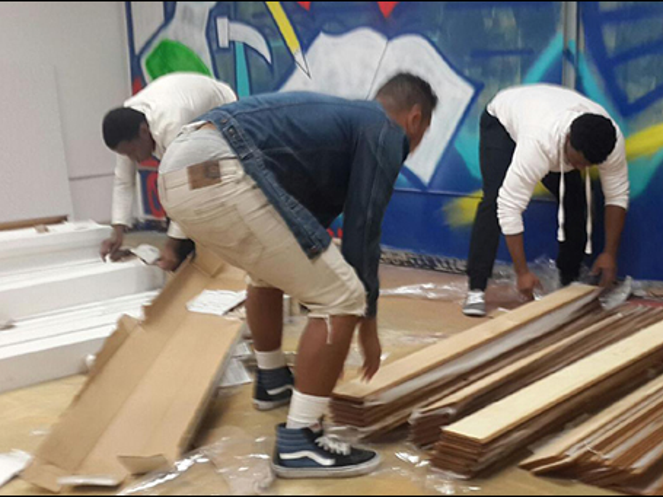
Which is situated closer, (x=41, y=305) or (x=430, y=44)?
(x=41, y=305)

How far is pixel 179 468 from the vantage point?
1974 mm

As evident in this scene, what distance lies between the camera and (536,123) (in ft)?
9.94

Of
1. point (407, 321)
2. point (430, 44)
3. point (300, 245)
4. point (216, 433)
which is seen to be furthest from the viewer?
point (430, 44)

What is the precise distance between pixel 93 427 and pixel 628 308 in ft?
6.73

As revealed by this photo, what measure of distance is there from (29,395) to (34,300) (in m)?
0.28

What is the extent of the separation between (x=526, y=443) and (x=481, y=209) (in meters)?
1.59

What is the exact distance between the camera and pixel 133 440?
6.67ft

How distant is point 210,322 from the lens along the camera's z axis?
98.9 inches

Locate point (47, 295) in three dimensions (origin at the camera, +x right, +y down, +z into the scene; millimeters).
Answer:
(-872, 144, 2514)

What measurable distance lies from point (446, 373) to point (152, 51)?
347 centimetres

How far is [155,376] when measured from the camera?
2.27 metres

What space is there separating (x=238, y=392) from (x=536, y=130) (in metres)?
1.50

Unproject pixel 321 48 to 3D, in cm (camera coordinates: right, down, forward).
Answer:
(-6, -112, 446)

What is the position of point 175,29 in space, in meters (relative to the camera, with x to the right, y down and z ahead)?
(-0.99, -1.39, 5.13)

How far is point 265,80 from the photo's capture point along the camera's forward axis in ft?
15.6

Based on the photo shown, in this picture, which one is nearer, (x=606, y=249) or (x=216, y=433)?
(x=216, y=433)

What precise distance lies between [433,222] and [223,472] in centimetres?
243

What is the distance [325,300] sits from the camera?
1.88m

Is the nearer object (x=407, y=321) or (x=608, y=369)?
(x=608, y=369)

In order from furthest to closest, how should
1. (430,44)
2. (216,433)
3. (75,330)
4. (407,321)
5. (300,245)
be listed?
(430,44) > (407,321) > (75,330) > (216,433) > (300,245)

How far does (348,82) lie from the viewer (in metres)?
4.35

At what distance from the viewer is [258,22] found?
4719mm
